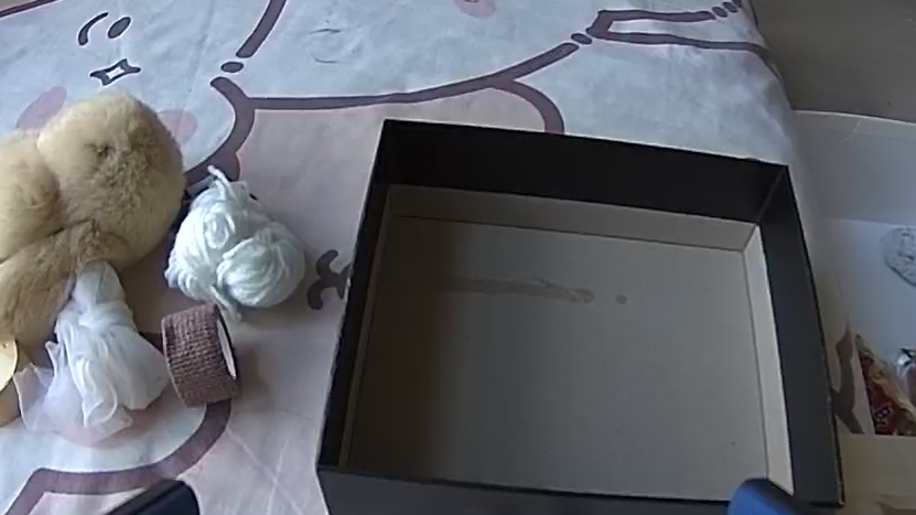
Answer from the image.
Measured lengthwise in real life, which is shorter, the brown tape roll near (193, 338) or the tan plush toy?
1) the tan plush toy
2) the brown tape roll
2) the brown tape roll
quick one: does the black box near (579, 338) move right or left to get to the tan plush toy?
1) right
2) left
2) left
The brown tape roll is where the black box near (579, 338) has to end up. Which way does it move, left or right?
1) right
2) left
2) left
